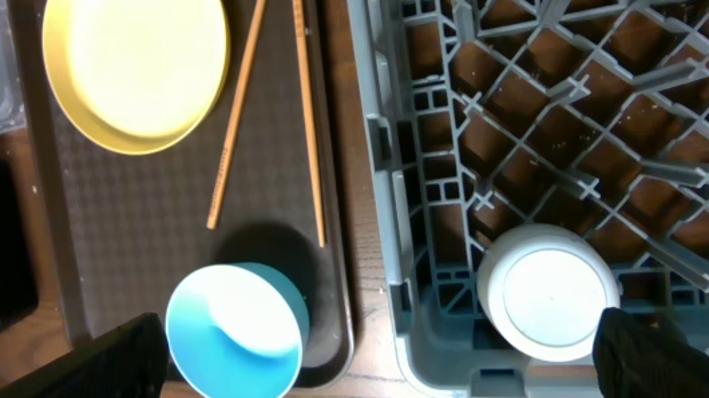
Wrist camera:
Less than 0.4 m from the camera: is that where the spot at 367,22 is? yes
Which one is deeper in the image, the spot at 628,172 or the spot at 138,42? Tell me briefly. The spot at 138,42 is more distant.
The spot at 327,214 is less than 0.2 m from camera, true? no
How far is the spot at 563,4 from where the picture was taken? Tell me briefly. 0.241 m or so.
